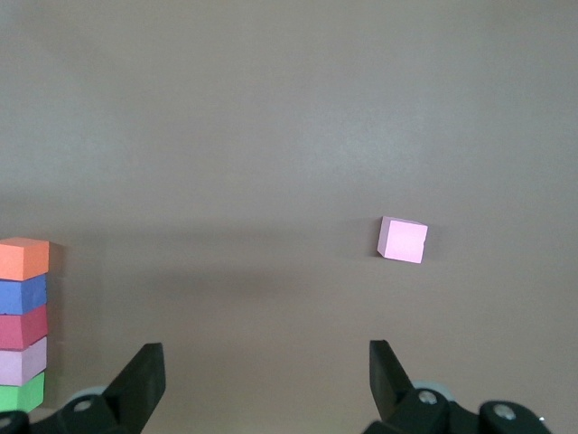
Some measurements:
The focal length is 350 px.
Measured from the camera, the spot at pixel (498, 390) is 646 millimeters away.
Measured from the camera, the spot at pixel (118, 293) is 651 millimeters away.
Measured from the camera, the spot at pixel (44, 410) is 691 millimeters away.
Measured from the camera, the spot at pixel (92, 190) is 629 millimeters away.
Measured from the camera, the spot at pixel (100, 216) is 634 millimeters away.
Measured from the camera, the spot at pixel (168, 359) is 662 millimeters away.
